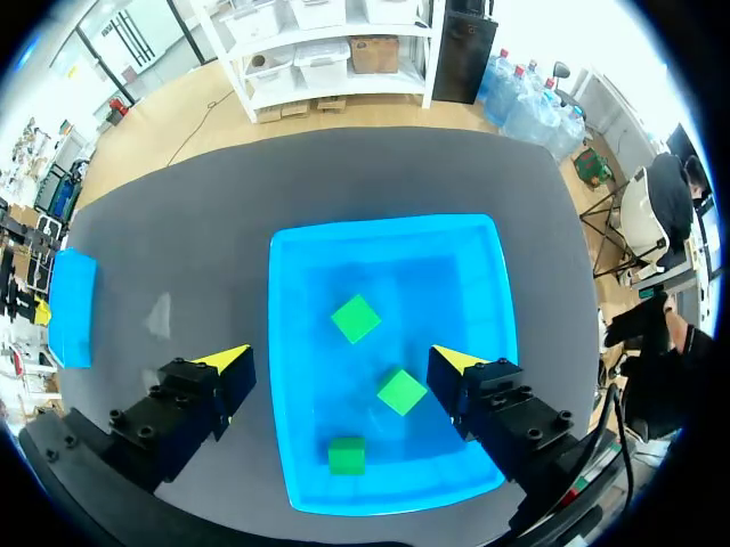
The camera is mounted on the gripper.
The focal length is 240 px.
<question>Now determine: point 517,113 or point 225,136, which is farther from the camera? Tell me briefly.</question>
<answer>It's point 225,136.</answer>
<question>Is point 204,231 more remote from the camera than point 262,410?</question>
<answer>Yes</answer>
<question>Which is nearer in depth, point 520,215 or point 435,419? Tell me briefly.</question>
<answer>Point 435,419 is closer.</answer>
<question>More than 0.14 m between the camera and point 455,133?</question>
<answer>Yes</answer>
<question>Estimate how far point 520,215 lies from point 517,113 in the physical scene. (Unit: m) Tell me briefly.</question>
<answer>About 1.205 m, straight-line.</answer>
